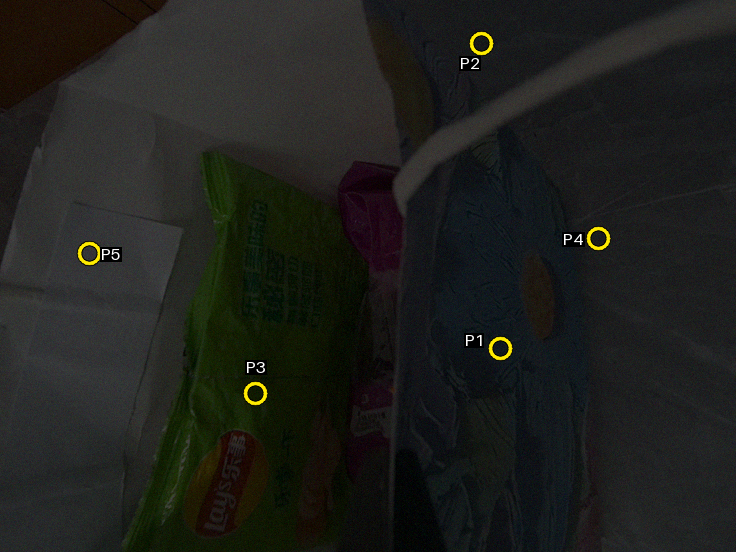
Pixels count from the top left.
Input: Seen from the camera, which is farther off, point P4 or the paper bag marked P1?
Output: From the camera's viewpoint, the farther of point P4 and the paper bag marked P1 is point P4.
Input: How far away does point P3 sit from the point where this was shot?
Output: From the look of it, point P3 is 23.8 centimeters from the camera.
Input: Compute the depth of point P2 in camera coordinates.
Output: Along the camera's viewing axis, point P2 is 36.8 centimeters out.
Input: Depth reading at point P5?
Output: The estimated depth of point P5 from the camera is 24.1 centimeters.
